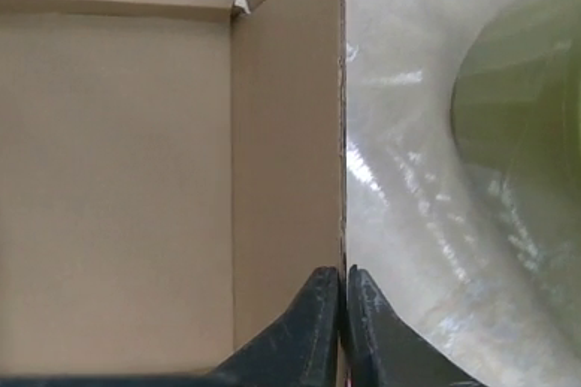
After the gripper moves 3.5 centimetres in its pointing direction, are the fingertips short of the point level with the olive-green plastic bin @ [532, 91]?
[1] Yes
[2] No
[1] Yes
Identify the direction, left or right, in which the olive-green plastic bin @ [532, 91] must move to be horizontally centred in the picture.
[1] right
[2] left
[2] left
